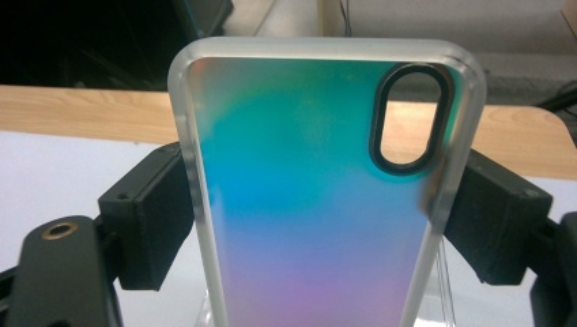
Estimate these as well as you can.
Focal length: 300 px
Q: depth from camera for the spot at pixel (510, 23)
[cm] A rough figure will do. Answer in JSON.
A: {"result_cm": 148}
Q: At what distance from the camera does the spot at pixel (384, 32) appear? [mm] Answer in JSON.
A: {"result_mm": 1598}
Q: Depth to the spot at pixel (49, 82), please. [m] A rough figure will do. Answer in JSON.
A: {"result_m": 1.29}
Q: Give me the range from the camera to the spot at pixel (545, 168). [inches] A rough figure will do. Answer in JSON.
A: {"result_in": 10}
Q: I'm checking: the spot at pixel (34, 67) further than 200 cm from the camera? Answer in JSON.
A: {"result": false}
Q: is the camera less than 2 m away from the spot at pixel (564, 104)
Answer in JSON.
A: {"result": true}
